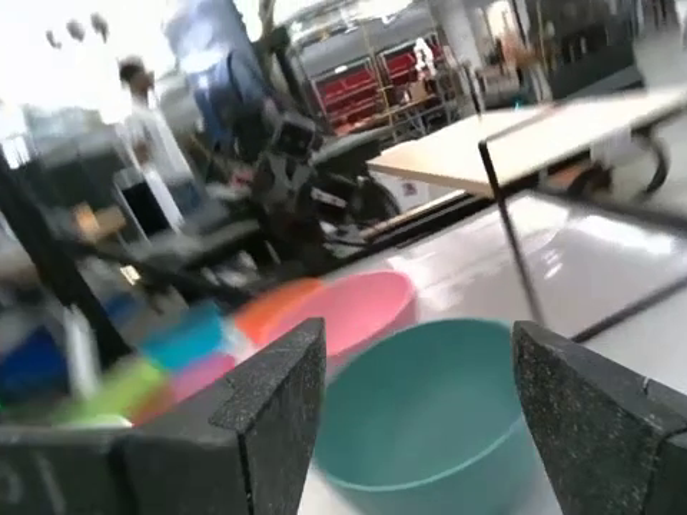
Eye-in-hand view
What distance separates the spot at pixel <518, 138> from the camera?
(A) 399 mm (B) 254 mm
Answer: A
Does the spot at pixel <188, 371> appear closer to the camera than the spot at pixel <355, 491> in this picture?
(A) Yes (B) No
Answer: B
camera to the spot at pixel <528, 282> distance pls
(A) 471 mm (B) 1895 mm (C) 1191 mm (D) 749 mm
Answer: A
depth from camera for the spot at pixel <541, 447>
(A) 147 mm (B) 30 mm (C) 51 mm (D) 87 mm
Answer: D
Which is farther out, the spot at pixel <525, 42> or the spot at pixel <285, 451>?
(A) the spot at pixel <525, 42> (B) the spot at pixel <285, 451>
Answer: A
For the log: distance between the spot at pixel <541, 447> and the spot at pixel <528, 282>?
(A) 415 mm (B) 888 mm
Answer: A
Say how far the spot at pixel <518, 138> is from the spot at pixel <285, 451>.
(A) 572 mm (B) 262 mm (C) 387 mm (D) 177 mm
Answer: C
